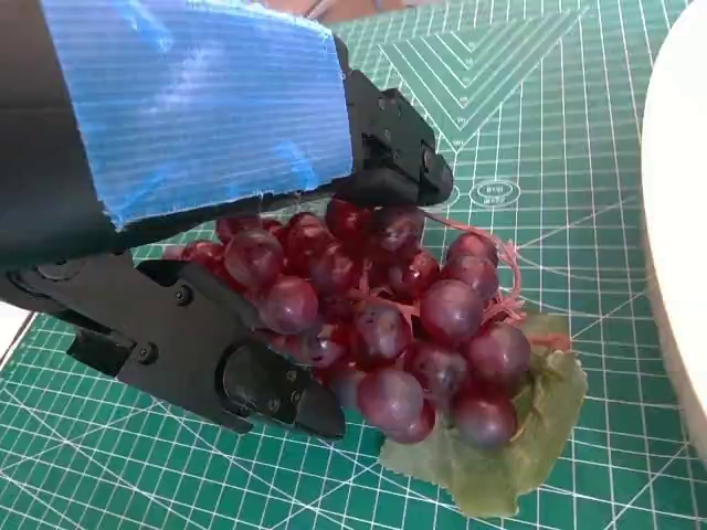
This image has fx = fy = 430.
[request] I'd like the distance from the camera to the spot at (433, 212). [meters]
[reply] 0.193 metres, roughly.
[request] The spot at (678, 347) is how far from the camera (meters)?
[reply] I'd say 0.081 metres.
[request] Depth to the spot at (615, 362), please. [meters]
[reply] Depth: 0.137 metres.
[request] How far is it from the spot at (433, 212) over to the spot at (615, 362) (meters)?
[reply] Around 0.092 metres.
[request] Could you tell me how far apart the spot at (239, 109) and the spot at (424, 379) really are (meters)?
[reply] It comes to 0.081 metres.
[request] Which object has the greater depth, the spot at (239, 109) or the spot at (548, 279)?
[reply] Farther: the spot at (548, 279)
